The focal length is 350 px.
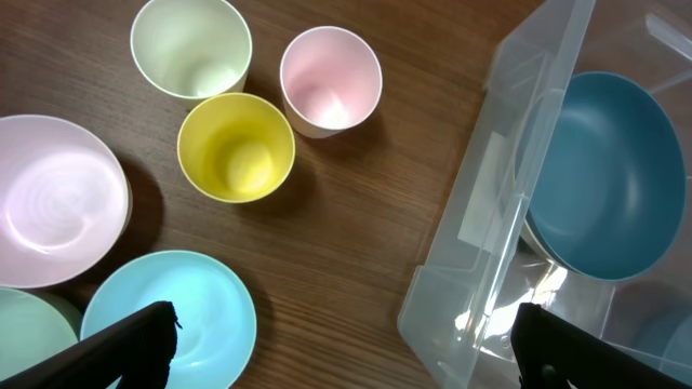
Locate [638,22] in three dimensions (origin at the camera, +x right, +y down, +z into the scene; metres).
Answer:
(0.269, -0.160, 0.321)

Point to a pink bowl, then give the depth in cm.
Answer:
(54,200), 28.0 cm

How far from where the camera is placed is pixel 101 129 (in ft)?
0.964

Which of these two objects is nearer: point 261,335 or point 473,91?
point 261,335

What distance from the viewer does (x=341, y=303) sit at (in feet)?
1.088

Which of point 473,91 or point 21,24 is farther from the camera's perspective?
point 473,91

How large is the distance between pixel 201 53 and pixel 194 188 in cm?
11.9

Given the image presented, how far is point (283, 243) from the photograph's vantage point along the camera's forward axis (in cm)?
32.3

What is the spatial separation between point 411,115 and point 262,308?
0.237 metres

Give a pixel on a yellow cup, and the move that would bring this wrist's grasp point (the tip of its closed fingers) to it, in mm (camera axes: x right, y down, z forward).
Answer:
[235, 146], offset (-99, -78, 219)

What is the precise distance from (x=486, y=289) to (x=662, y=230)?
26.6 centimetres

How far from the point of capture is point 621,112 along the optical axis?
369 mm

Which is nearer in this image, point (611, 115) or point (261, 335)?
point (261, 335)

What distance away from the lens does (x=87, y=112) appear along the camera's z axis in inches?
11.50

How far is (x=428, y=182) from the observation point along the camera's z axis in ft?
1.180

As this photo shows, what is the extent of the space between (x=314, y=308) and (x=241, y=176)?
0.453 ft

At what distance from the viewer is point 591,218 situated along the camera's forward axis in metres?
0.378

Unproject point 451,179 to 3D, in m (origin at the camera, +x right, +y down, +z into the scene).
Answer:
(0.109, -0.016, 0.366)

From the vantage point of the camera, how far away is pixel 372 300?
339 millimetres

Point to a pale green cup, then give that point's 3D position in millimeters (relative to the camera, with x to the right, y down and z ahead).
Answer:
(190, 45), at (-131, -125, 291)
